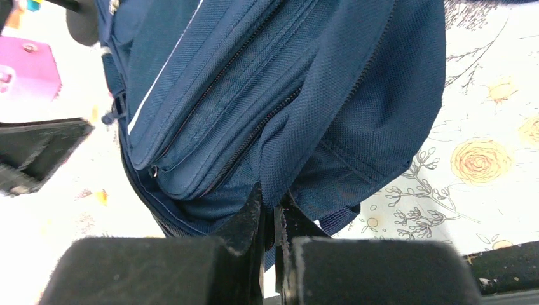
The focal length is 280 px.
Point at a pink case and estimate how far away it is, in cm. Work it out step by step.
Location: (30, 82)
Opposite edges: (30, 40), (30, 104)
Size in the image = 104 - 40 = 64 px
Real size: about 11.8 cm
Depth = focal length * real size / size in the image = 280 * 11.8 / 64 = 51.6 cm
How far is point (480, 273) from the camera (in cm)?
21.8
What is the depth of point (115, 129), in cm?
43.7
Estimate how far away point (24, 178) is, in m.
0.263
